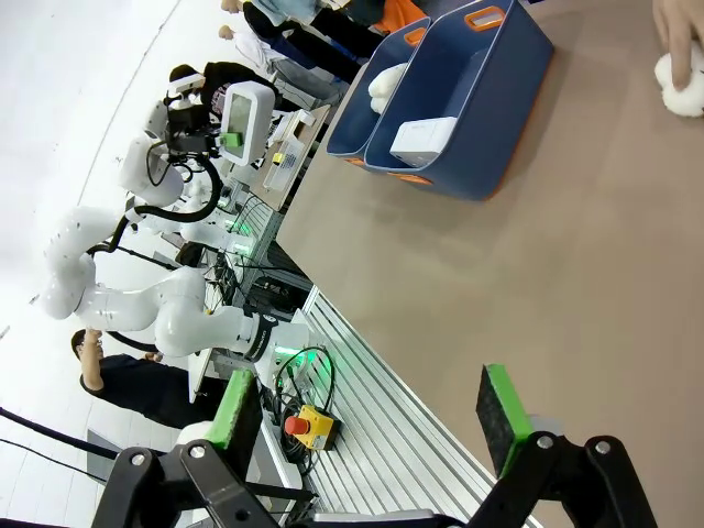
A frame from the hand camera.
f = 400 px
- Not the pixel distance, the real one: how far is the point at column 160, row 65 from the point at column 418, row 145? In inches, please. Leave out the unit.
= 209.3
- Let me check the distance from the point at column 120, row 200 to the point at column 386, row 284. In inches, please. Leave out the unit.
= 198.5
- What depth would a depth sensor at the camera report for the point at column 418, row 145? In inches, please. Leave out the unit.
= 18.4
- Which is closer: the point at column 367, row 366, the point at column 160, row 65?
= point at column 367, row 366
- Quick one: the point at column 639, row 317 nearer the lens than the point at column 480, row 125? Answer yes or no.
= Yes.
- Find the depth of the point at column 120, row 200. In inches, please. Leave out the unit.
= 176.7
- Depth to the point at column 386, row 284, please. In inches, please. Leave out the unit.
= 22.6
